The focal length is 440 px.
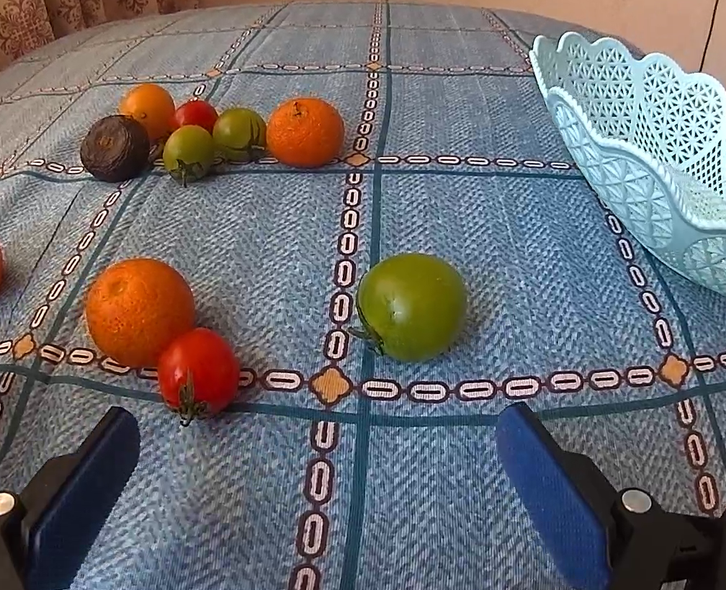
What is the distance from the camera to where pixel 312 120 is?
0.20 m

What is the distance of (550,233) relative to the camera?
0.607 ft

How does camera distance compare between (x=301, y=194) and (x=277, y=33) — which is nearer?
(x=301, y=194)

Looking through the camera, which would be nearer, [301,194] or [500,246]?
[500,246]

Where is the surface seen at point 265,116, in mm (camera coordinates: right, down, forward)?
(-60, -112, 257)

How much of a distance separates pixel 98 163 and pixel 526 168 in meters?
0.23

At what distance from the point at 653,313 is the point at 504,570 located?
11.4 centimetres

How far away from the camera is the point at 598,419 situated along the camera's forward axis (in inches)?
5.07

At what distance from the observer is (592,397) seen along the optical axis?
13.4 cm

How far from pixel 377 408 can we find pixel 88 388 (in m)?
0.10

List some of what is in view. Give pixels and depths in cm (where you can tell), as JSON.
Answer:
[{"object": "green tomato", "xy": [412, 306], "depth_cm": 13.1}, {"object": "empty basket", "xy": [704, 197]}]

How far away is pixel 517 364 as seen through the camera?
0.478 ft

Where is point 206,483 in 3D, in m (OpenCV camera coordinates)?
(-0.046, 0.057, 0.118)

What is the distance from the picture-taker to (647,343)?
0.471 feet

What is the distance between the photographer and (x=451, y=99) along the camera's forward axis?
0.27 m

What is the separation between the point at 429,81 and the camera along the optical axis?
11.51 inches

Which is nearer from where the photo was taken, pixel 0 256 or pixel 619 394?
pixel 619 394

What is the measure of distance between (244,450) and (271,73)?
28.1 cm
